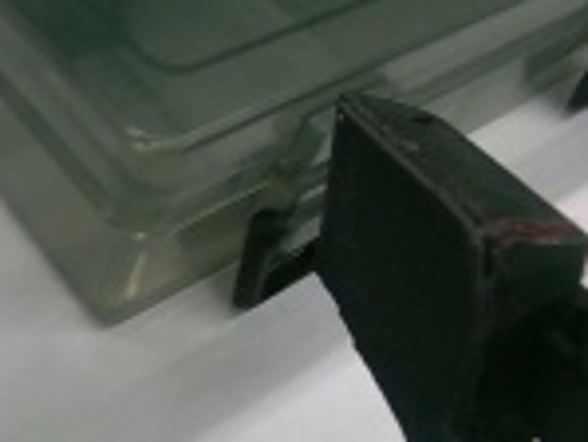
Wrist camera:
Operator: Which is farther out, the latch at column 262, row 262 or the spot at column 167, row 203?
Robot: the latch at column 262, row 262
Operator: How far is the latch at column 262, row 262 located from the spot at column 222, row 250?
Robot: ~1 centimetre
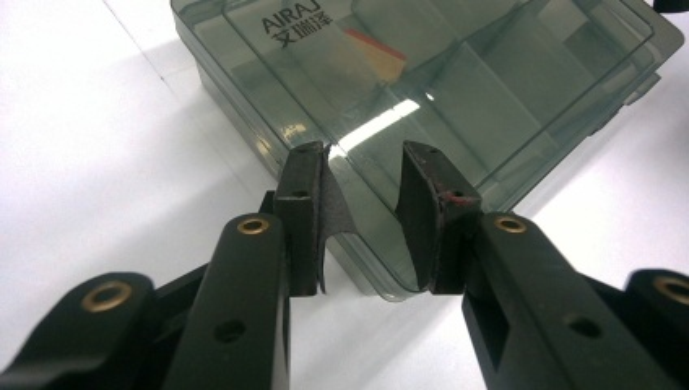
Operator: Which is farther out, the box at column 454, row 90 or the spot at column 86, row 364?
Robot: the box at column 454, row 90
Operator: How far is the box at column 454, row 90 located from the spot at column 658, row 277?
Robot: ~13 centimetres
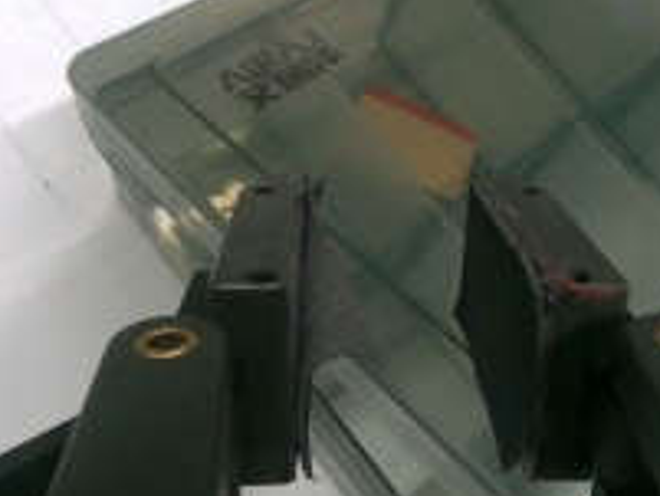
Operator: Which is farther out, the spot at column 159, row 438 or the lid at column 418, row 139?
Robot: the lid at column 418, row 139
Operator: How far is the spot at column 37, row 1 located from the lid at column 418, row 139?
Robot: ~12 centimetres
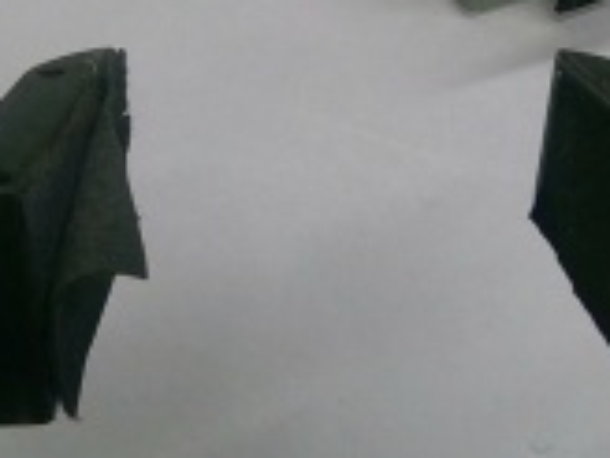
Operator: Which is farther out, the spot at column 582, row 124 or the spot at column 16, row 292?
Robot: the spot at column 582, row 124
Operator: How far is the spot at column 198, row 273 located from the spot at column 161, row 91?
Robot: ~5 centimetres
